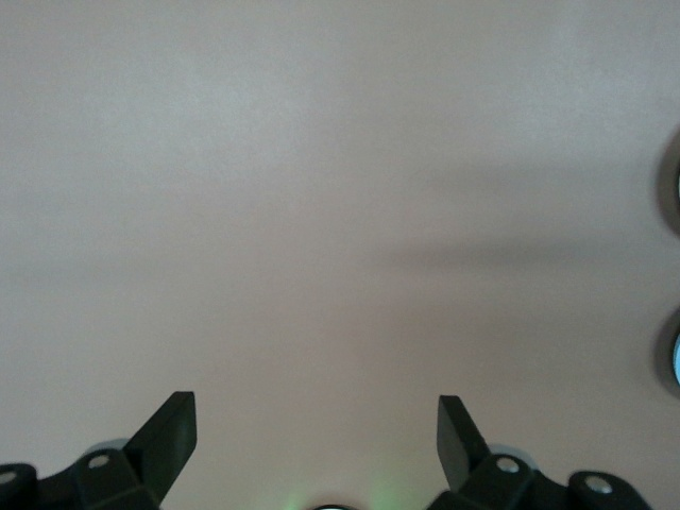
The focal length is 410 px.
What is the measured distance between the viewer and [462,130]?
0.518 metres

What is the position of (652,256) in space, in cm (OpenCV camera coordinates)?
(41.6, -0.4, 54.8)

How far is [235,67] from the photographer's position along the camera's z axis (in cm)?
51.0

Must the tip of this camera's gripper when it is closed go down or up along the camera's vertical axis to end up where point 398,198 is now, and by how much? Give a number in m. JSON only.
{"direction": "up", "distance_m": 0.143}

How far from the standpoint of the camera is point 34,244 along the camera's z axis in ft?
1.884

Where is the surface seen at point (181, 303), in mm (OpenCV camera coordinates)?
(-233, 63, 589)

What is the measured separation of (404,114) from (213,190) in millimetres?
268

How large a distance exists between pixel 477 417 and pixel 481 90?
1.501ft

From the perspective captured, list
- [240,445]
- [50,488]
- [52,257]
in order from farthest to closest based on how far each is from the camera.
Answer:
[240,445], [52,257], [50,488]

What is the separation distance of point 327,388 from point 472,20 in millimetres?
523

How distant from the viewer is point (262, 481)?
2.155ft

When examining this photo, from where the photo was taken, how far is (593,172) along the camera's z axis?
0.526 meters

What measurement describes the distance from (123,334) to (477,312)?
0.514 m

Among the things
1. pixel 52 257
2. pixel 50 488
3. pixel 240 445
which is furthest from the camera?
pixel 240 445

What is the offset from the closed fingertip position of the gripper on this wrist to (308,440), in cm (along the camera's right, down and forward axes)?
(-4.3, 21.7, 46.9)

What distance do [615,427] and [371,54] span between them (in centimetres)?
63.2

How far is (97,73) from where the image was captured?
1.697 ft

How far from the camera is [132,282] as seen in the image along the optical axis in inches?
22.99

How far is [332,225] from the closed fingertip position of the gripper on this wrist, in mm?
404

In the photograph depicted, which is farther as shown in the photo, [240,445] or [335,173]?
[240,445]

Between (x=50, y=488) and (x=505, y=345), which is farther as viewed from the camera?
(x=505, y=345)

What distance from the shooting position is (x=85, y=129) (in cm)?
53.4

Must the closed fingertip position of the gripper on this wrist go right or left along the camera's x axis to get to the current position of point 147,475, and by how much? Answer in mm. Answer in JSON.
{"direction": "left", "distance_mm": 45}

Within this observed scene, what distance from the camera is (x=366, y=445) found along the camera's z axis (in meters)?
0.632

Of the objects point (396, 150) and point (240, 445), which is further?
point (240, 445)

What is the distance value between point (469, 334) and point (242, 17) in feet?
1.665

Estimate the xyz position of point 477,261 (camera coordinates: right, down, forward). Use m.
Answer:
(0.182, 0.003, 0.558)
